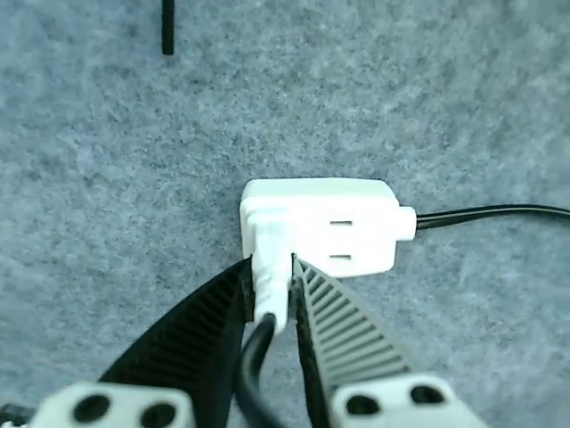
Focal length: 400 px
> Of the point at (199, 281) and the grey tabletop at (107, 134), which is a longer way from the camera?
the point at (199, 281)
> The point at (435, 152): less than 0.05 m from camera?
nope
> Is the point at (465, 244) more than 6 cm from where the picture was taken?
yep
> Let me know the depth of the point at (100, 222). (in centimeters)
12.3 cm
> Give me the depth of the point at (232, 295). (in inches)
4.2 in
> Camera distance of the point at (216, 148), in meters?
0.108 m
